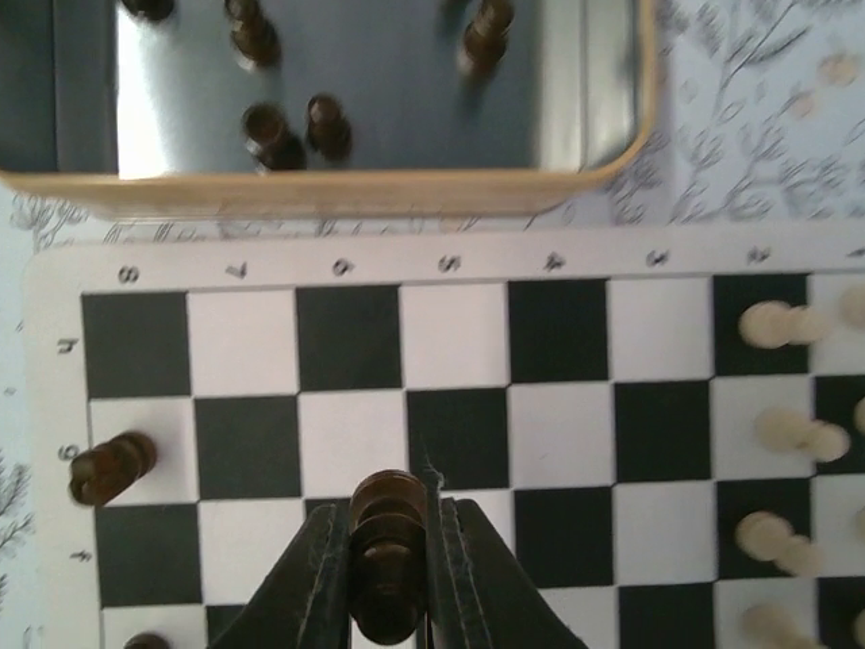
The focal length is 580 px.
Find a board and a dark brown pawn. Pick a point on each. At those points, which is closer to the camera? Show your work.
Board: pixel (535, 354), depth ≈ 20.5 cm
Dark brown pawn: pixel (114, 463), depth ≈ 17.7 cm
Compare the depths: 17.7 < 20.5
Closer: dark brown pawn
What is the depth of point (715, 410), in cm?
20.8
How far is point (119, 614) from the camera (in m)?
0.204
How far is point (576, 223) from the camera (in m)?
0.205
